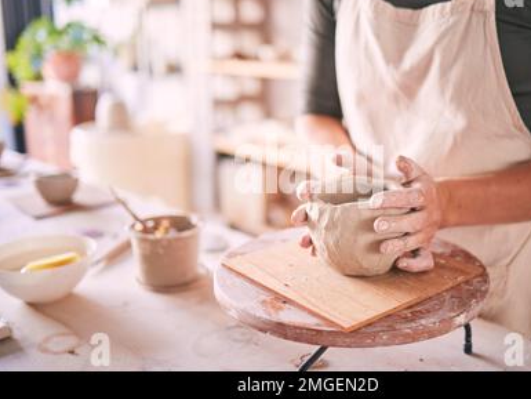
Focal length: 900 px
Need depth of pixel 465,211 from the camera. In m, please.
0.98
Straight-line distance, the wooden cutting board at 344,289 to the lump of clay at 349,227 (m)?
0.06
Find the distance between pixel 465,211 and pixel 511,267. In m, please.
0.18
what is distance of the wooden cutting board at 344,289 to the camera
In m, please.
0.85
Is distance camera to the lump of clay at 349,227 smaller than 0.53 m? Answer yes or no.
no
